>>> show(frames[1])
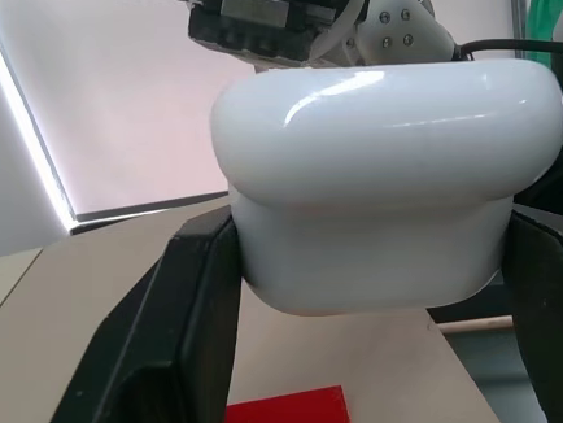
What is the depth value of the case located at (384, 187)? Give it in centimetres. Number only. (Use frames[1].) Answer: 7.3
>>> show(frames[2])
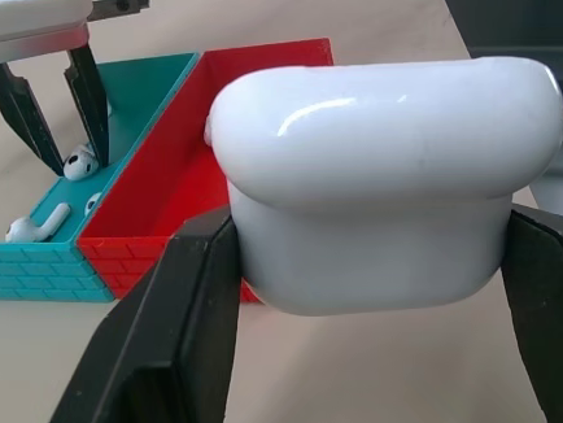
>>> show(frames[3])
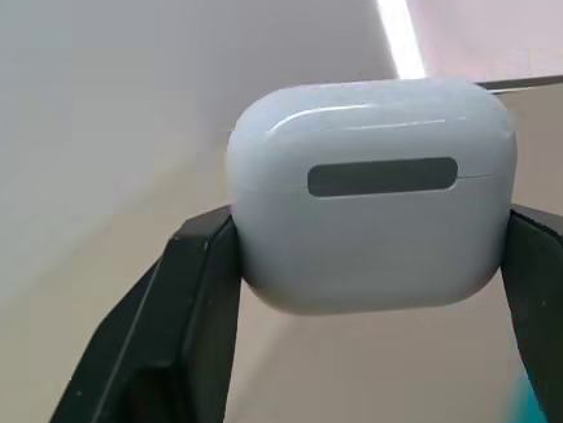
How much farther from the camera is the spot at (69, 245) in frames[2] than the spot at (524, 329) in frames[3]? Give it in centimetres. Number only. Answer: 10.4
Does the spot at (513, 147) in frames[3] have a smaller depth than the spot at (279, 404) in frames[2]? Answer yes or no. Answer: Yes
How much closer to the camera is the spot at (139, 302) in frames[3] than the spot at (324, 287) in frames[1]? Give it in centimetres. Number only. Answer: 2.4
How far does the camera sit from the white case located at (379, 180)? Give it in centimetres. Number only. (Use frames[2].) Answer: 7.1
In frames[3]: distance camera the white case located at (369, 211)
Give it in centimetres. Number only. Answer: 8.4
